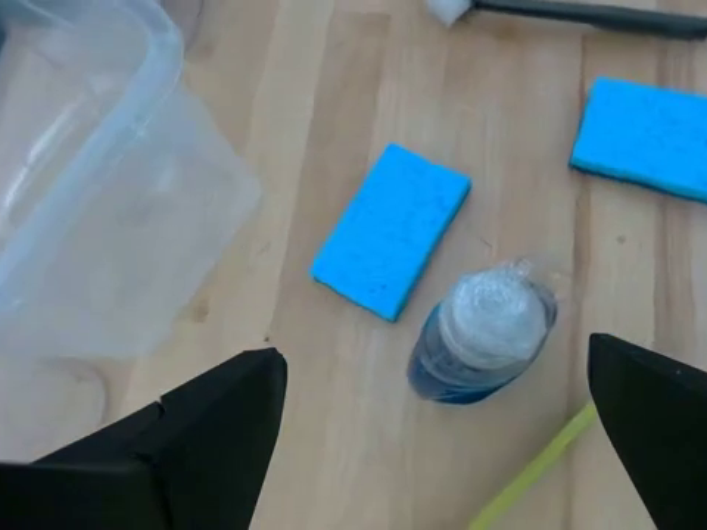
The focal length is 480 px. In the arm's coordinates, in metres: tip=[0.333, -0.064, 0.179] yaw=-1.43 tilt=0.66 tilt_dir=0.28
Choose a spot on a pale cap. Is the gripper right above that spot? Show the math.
Pale cap: pixel (480, 337)
Spot straight below the gripper: (436, 376)
Gap right in the image ≈ 0.013 m
Gap up in the image ≈ 0.006 m
Image right, in the arm's axes = (cos(yaw), sin(yaw)) = (cos(-1.43), sin(-1.43)) = (0.140, -0.990)
Image up, in the arm's axes = (-sin(yaw), cos(yaw)) = (0.990, 0.140)
Move = gap right × image right + gap up × image up = 0.013 × (0.140, -0.990) + 0.006 × (0.990, 0.140) = (0.008, -0.012) m
Goal = tip + move = (0.333, -0.064) + (0.008, -0.012) = (0.341, -0.076) m
Length of the move = √(0.008² + (-0.012)²) = 0.014 m
Lined up (within 0.02 m)? 0.014 < 0.02, so yes
